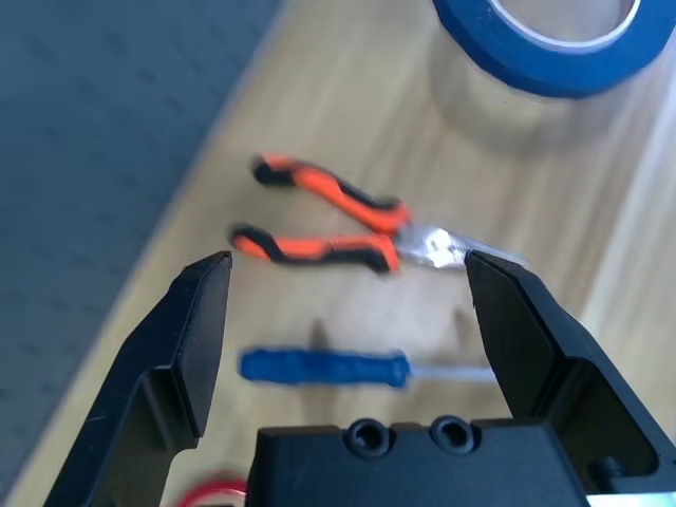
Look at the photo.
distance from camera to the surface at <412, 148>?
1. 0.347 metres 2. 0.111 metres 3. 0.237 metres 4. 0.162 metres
3
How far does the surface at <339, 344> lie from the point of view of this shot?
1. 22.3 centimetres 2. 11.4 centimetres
1
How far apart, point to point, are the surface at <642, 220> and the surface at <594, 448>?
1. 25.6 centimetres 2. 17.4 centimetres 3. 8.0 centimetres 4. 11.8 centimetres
2
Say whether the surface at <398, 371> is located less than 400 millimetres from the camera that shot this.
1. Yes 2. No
1
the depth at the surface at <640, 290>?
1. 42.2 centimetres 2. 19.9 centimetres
2
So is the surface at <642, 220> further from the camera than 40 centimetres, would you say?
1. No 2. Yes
1
